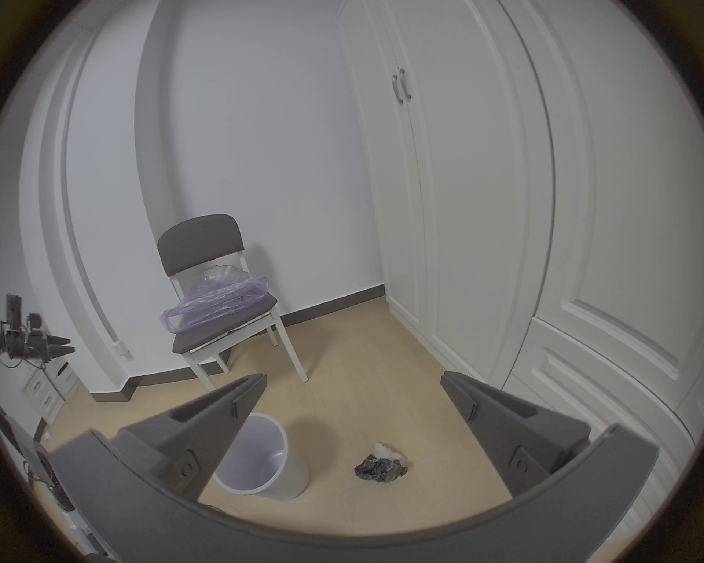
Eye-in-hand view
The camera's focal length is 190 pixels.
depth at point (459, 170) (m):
0.38
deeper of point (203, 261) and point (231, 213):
point (231, 213)
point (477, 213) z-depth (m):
0.38
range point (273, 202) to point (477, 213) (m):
0.96
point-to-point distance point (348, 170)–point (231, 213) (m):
0.70
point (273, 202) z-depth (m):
0.95
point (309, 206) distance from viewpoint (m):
1.02
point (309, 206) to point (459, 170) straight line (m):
0.83
